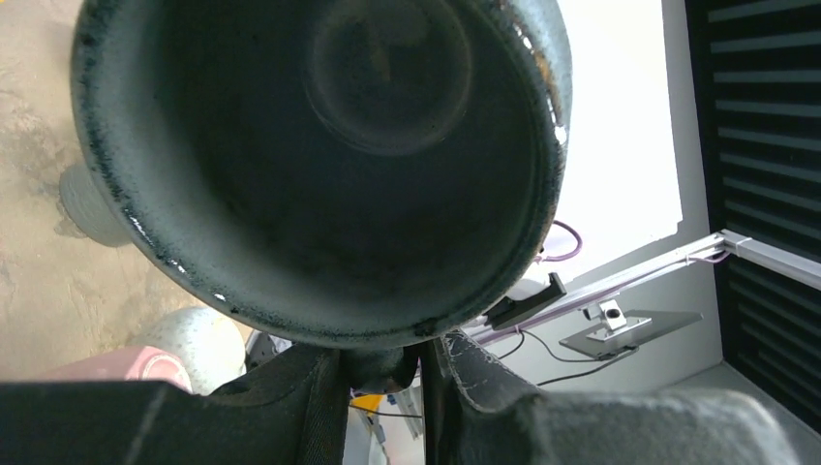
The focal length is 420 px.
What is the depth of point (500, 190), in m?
0.097
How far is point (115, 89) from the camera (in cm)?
6.9
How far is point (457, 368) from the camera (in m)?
0.080
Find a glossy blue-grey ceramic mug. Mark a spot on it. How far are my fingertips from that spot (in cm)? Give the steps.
Where the fingertips would meet: pixel (394, 306), depth ≈ 14.8 cm
Glossy blue-grey ceramic mug: pixel (323, 138), depth ≈ 11.8 cm
Forward = object depth − fingertip depth = 11.8 − 14.8 = -3.0 cm
Right of the fingertips ≈ -1.9 cm
Down from the fingertips ≈ -5.3 cm
Distance = √(forward² + right² + down²) = √((-3.0)² + (-1.9)² + (-5.3)²) = 6.4 cm
